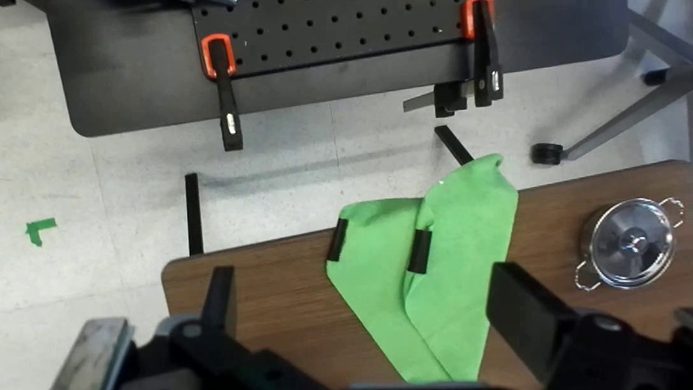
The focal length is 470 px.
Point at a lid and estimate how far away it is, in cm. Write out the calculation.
Position in the image: (632, 238)
Edges: (613, 206), (650, 281)
Apparent span = √((650 − 613)² + (281 − 206)²) = 84 px
Real span ≈ 10.3 cm
Depth = focal length × real span / apparent span = 470 × 10.3 / 84 = 57.6 cm
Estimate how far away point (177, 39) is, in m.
0.481
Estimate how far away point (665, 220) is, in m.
0.550
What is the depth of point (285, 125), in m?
1.249
